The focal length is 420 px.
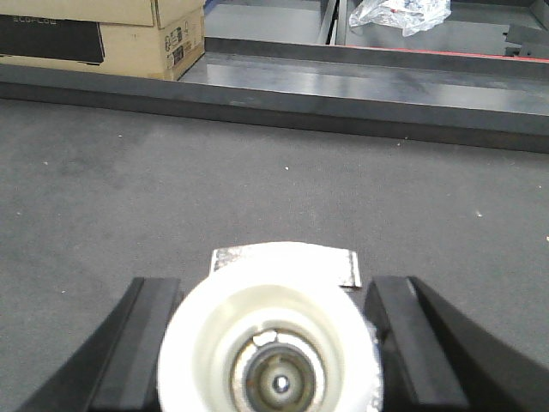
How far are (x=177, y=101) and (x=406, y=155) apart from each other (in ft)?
1.41

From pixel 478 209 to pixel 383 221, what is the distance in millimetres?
152

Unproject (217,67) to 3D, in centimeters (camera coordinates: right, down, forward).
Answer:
(-12.7, -28.0, 95.6)

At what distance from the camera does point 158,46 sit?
2.481 ft

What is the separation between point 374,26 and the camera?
136.4 cm

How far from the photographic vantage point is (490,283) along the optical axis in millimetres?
561

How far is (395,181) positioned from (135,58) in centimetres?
51.0

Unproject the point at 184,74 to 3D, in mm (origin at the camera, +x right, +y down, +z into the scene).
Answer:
(-186, -244, 881)

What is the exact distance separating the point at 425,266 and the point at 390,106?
0.988 ft

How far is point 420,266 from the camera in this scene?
0.58 meters

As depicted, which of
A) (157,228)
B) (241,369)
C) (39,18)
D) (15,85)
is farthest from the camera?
(15,85)

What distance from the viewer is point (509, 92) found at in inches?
34.17

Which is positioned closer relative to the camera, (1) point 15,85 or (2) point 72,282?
(2) point 72,282

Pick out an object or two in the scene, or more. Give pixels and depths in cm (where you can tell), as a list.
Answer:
- crumpled plastic bag [399, 13]
- cardboard box [128, 34]: 75.0 cm

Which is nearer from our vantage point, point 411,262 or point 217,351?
point 217,351

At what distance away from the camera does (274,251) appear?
0.415 ft

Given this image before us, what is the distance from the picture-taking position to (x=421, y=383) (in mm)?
76

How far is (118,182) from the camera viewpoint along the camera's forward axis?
27.22 inches
